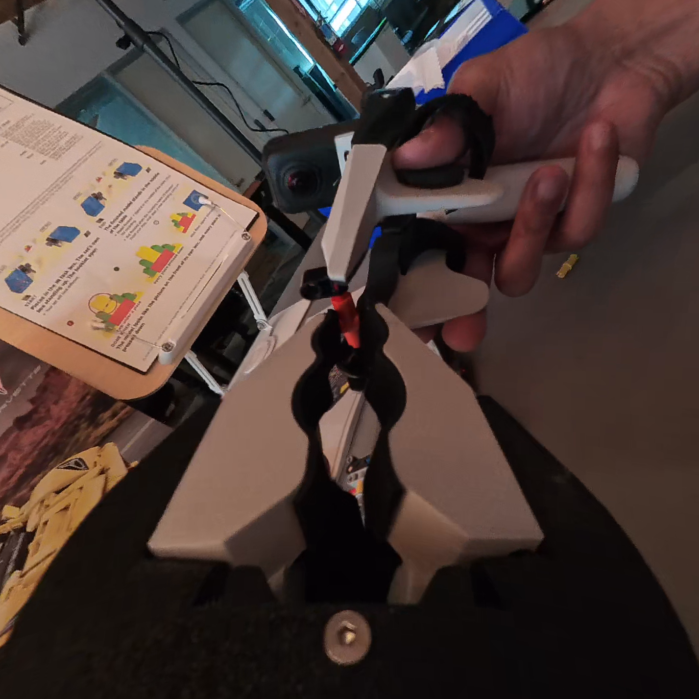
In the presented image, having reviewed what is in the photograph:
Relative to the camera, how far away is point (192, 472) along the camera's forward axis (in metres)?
0.08

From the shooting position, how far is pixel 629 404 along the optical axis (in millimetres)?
175

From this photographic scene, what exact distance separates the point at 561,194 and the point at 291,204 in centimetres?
16.0

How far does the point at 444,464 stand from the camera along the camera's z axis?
0.08 m

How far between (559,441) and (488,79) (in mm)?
171

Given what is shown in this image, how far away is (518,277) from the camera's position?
185mm

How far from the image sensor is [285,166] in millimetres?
245

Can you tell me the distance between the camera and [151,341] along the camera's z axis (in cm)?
47.3

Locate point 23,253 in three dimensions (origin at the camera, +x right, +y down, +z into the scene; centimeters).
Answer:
(-38.6, -11.2, 47.7)

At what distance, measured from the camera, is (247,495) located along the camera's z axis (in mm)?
72

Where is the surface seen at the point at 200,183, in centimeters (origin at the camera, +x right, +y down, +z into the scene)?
(-21.6, -23.9, 58.5)

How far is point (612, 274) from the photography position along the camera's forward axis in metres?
0.23

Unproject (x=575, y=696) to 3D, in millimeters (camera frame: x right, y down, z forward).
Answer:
(26, 39, 43)

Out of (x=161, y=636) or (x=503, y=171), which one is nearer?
(x=161, y=636)

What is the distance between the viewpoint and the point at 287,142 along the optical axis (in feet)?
0.79

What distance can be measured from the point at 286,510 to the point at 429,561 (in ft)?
0.09

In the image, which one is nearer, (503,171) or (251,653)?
(251,653)

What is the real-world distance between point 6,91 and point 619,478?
2.731 feet

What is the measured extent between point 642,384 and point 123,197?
2.002 feet

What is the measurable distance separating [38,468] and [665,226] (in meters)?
0.51
